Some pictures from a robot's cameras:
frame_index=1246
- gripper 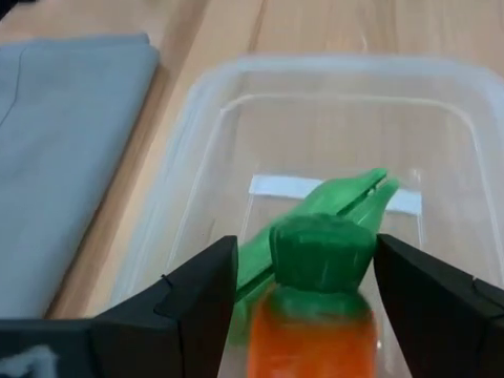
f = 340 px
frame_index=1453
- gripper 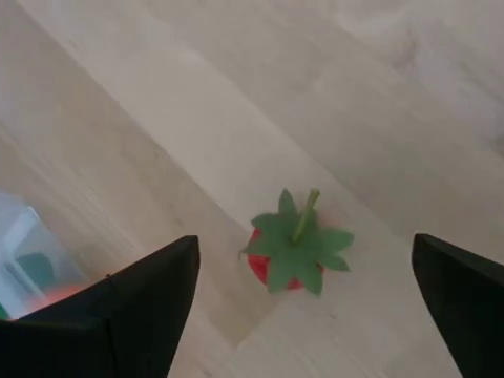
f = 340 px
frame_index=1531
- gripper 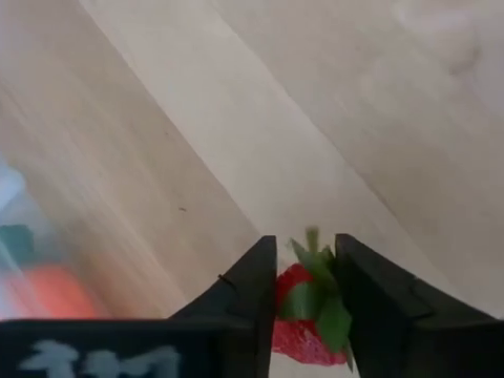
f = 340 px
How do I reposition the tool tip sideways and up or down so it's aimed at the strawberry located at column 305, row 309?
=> left 1mm, then down 11mm
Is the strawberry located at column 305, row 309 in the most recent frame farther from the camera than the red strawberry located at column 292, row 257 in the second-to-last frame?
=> no
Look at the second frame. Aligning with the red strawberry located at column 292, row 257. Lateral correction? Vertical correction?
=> left 3mm, then down 17mm
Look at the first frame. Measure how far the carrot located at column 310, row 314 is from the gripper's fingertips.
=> 21mm
